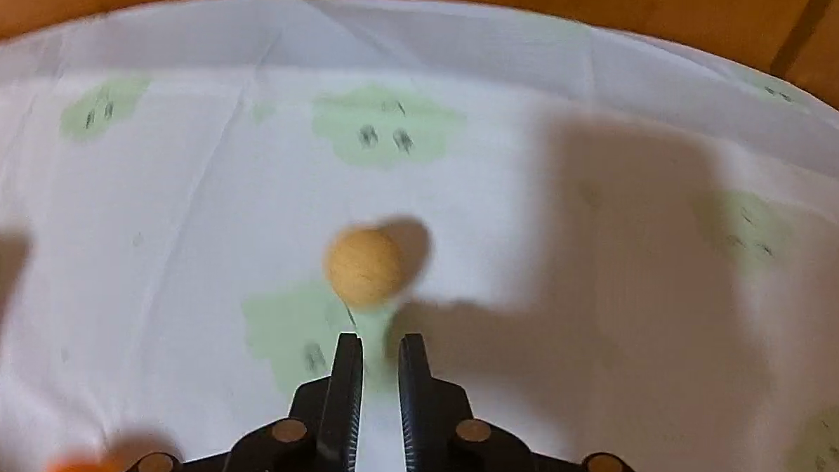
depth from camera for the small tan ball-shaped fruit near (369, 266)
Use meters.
~0.135 m.

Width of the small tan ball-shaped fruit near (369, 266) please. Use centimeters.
~2.5 cm.

